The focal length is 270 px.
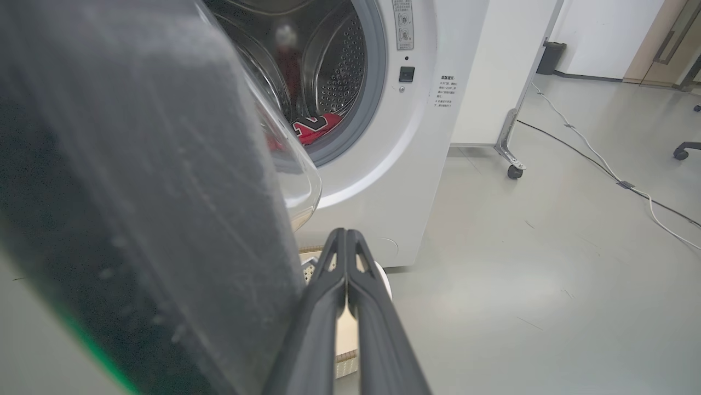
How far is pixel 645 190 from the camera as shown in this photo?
3.529 ft

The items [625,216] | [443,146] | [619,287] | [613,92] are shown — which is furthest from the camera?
[613,92]

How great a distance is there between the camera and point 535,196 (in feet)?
3.30

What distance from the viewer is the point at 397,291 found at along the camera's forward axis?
647 millimetres

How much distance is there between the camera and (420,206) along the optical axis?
54.9cm

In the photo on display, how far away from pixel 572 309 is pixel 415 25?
718 millimetres

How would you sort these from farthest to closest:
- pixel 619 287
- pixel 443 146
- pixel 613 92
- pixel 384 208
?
pixel 613 92 → pixel 619 287 → pixel 384 208 → pixel 443 146

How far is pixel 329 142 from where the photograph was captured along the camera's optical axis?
0.46 m

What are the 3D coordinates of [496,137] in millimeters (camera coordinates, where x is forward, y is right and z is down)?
(1152, 637, -315)

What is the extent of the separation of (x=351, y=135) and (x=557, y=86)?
294.5cm

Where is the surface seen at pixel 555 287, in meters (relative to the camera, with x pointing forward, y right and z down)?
(0.677, 0.530, 0.199)

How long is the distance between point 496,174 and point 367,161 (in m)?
0.88

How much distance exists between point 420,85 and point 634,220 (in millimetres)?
1067

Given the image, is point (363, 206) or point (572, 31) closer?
point (363, 206)

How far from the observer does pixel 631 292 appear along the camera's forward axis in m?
0.67

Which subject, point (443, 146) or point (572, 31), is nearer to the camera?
point (443, 146)

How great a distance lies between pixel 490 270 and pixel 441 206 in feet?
0.93

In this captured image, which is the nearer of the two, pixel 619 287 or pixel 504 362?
pixel 504 362

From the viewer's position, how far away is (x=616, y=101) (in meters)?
2.17

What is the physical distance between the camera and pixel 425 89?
0.41m

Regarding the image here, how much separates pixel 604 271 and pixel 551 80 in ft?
9.08

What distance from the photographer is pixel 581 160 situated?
1268 mm

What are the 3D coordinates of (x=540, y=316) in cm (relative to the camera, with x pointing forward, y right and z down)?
(61.0, 44.3, 24.8)
